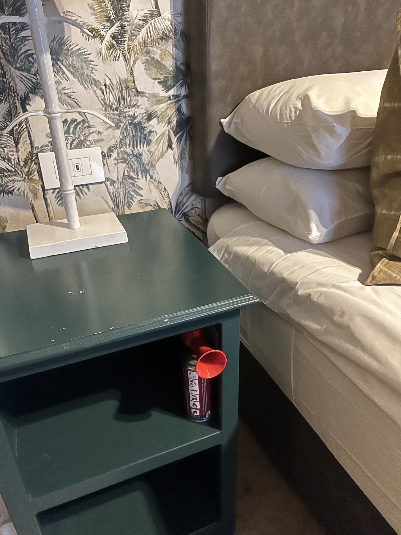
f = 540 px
What is the depth value of the white wall switch plate at (77, 167) in m?
The white wall switch plate at (77, 167) appears at a camera distance of 1.274 metres.
Tell me the distance from the viewpoint to the red aerosol can at (200, 374). (Unit: m)
As far as I can tell, the red aerosol can at (200, 374) is 0.977 metres from the camera.
is the lamp base at (74, 239) closer than 2.2 metres to the camera
(Y/N)
Y
